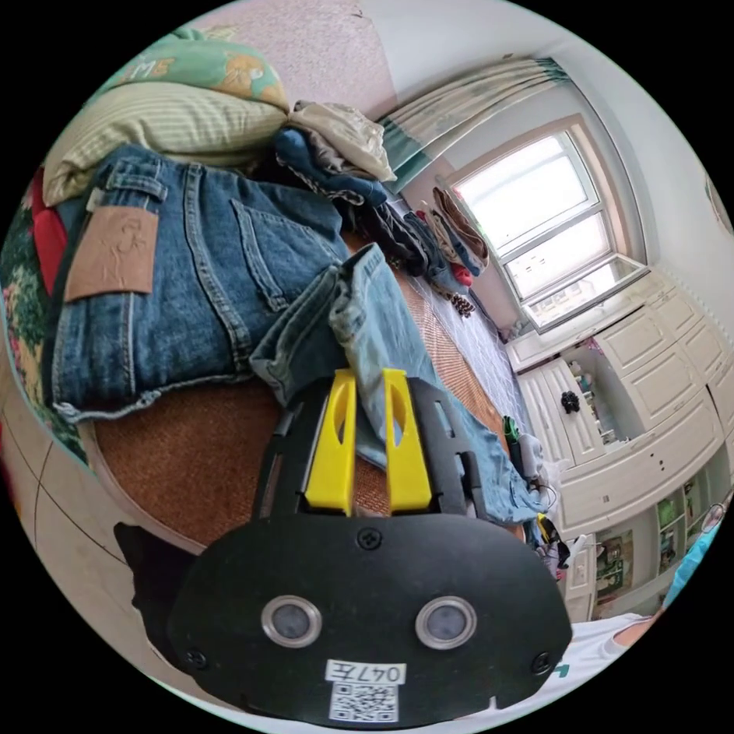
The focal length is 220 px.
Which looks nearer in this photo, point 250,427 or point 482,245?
point 250,427

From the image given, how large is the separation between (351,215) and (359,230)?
0.150m

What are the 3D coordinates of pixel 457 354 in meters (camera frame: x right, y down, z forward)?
(0.399, -0.056, 0.916)

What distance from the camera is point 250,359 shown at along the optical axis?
174mm

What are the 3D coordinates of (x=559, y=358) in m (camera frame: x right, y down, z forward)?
(2.354, -0.111, 2.046)

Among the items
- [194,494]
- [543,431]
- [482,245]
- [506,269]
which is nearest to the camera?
[194,494]

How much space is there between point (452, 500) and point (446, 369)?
69.6 centimetres

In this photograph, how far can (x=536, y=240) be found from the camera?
216.9cm

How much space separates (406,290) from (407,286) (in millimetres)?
42

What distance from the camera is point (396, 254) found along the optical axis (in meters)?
0.674

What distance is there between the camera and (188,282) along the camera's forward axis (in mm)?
152

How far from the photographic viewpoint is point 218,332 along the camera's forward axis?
0.515ft

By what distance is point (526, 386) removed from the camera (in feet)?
7.298

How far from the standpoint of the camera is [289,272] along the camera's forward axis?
0.279m

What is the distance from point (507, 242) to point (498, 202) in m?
0.608

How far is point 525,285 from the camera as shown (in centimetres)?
272.5

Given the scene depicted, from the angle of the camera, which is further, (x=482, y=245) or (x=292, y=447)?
(x=482, y=245)

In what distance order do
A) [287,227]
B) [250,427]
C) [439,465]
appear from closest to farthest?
[439,465] < [250,427] < [287,227]

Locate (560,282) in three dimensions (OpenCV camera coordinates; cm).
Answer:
(292.7, -128.7, 236.0)

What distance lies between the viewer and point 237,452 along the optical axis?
16.9 cm

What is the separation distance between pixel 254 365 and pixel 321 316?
109 millimetres

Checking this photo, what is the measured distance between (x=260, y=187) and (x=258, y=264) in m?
0.188

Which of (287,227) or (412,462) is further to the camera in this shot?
(287,227)
